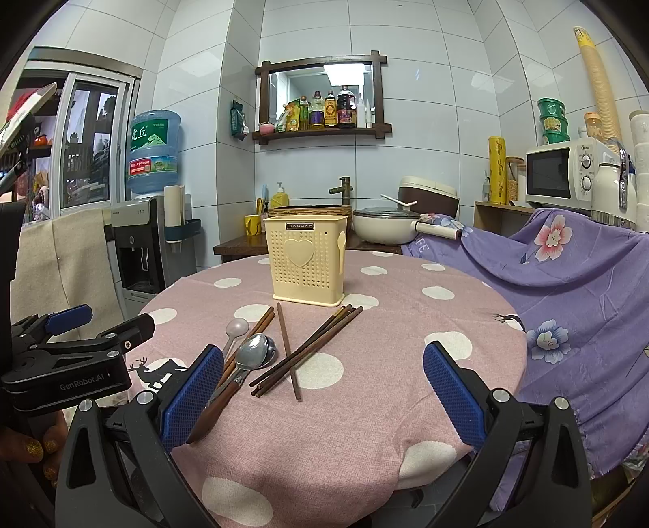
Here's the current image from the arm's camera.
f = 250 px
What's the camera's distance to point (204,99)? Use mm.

Somewhere near 880 mm.

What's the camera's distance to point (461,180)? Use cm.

About 117.6 cm from the camera.

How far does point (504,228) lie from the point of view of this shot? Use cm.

Close to 112.0 cm.

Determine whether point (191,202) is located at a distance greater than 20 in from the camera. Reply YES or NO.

YES

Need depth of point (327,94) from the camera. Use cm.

Roughly 115.6 cm from the viewpoint.

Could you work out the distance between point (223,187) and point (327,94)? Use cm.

It's about 79.1 cm.

